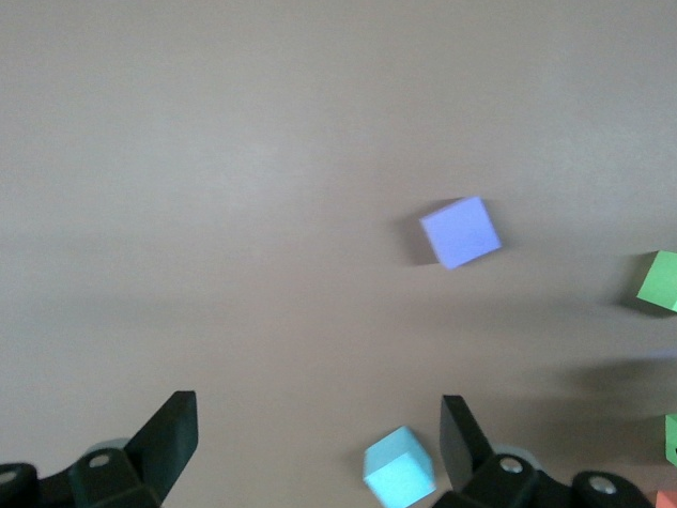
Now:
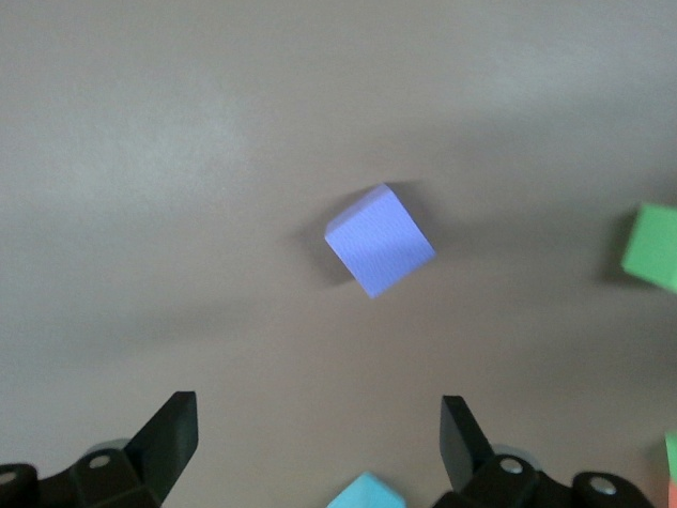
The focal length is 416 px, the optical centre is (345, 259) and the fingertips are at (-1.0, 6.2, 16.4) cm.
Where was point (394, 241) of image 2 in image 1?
[473, 232]
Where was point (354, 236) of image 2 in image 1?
[444, 224]
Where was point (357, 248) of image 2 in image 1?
[445, 233]
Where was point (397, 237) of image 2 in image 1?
[476, 230]
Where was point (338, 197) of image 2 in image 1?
[431, 201]
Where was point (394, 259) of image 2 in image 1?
[470, 244]
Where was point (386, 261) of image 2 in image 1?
[464, 245]
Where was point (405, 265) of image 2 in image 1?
[477, 251]
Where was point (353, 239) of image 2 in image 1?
[443, 225]
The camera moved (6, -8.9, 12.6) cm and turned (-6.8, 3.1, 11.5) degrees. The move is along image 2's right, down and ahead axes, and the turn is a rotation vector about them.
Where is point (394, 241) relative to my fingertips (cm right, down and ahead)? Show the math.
Match in image 1: (473, 232)
Lens distortion: small
Without the rotation = (473, 232) rotated by (6.8, -3.1, -11.5) degrees = (438, 160)
Disparity in y = 160 - 241 = -81 px
Pixels from centre = 160 - 259 = -99 px
Depth = (focal length * move down - pixels from centre * move ahead) / disparity = (416 * (-8.9) - (-99) * 12.6) / (-81) = (-3702.4 - (-1247.4)) / (-81) = -2455 / (-81) = 30.3 cm
Right of the camera = (x - centre x) * depth / focal length = (394 - 345) * 30.3 / 416 = 3.6 cm
Down from the camera = (y - centre y) * depth / focal length = (241 - 259) * 30.3 / 416 = -1.3 cm
Offset = (right, down, depth) - fingertips = (3.6, -1.3, 30.3) - (-1.0, 6.2, 16.4) = (4.6, -7.5, 13.9) cm
Between the fingers? no
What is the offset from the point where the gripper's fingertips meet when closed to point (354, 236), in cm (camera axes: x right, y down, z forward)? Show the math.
Match in image 1: (444, 224)
Lens distortion: small
Without the rotation = (444, 224) rotated by (6.8, -3.1, -11.5) degrees = (408, 157)
Disparity in y = 157 - 236 = -79 px
Pixels from centre = 157 - 259 = -102 px
Depth = (focal length * move down - pixels from centre * move ahead) / disparity = (416 * (-8.9) - (-102) * 12.6) / (-79) = (-3702.4 - (-1285.2)) / (-79) = -2417.2 / (-79) = 30.6 cm
Right of the camera = (x - centre x) * depth / focal length = (354 - 345) * 30.6 / 416 = 0.7 cm
Down from the camera = (y - centre y) * depth / focal length = (236 - 259) * 30.6 / 416 = -1.7 cm
Offset = (right, down, depth) - fingertips = (0.7, -1.7, 30.6) - (-1.0, 6.2, 16.4) = (1.7, -7.9, 14.2) cm
Between the fingers? no
